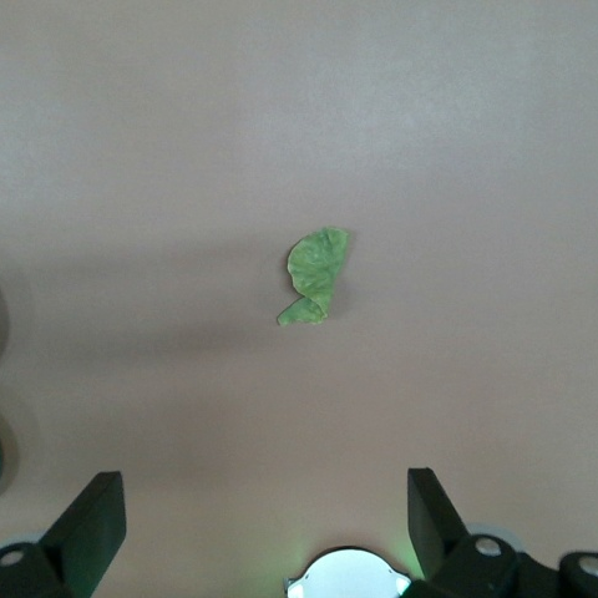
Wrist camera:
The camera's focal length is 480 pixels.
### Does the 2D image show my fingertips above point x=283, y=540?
Yes.

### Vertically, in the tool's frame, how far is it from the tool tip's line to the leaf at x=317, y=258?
Go 61 mm up.

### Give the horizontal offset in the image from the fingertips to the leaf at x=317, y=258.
That's 37 mm to the right.

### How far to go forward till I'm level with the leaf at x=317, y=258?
Roughly 443 mm.

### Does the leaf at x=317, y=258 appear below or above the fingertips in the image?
In the image, the leaf at x=317, y=258 is above the fingertips.

